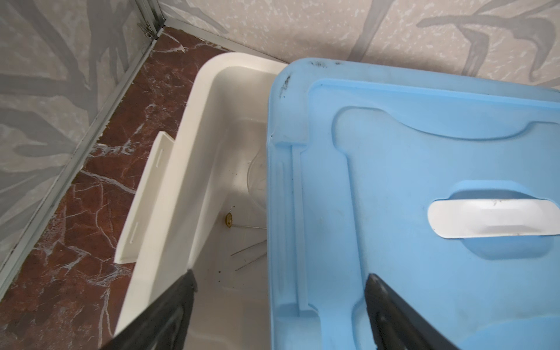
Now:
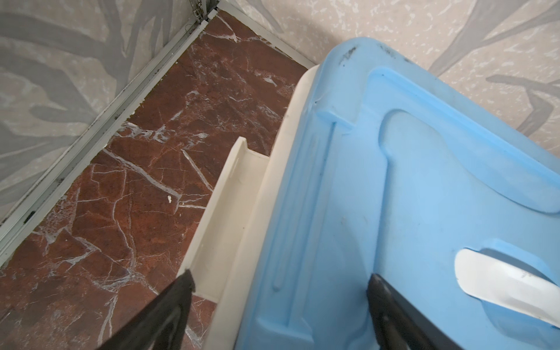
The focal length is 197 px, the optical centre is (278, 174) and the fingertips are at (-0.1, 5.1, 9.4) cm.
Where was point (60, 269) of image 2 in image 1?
[60, 274]
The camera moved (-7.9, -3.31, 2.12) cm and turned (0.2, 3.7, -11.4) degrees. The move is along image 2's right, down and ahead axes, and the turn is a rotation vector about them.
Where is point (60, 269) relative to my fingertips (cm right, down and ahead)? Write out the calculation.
Same point in image 1: (60, 274)
Lens distortion: small
Corrected for the turn = (60, 274) rotated by (-0.2, -3.7, 11.4) degrees = (12, 233)
Shift in x = 12 - 60 = -48 px
Pixels from centre = 12 - 278 = -266 px
Depth = (focal length * move right - pixels from centre * move ahead) / shift = (197 * (-7.9) - (-266) * 2.12) / (-48) = (-1556.3 - (-563.92)) / (-48) = -992.38 / (-48) = 20.7 cm
Right of the camera ~ -23.1 cm
Down from the camera ~ 9.4 cm
From the fingertips = (right, down, depth) - fingertips = (-23.1, 9.4, 20.7) - (-0.1, 5.1, 9.4) = (-23.0, 4.3, 11.3) cm
Would closing now pinch that exact spot? no
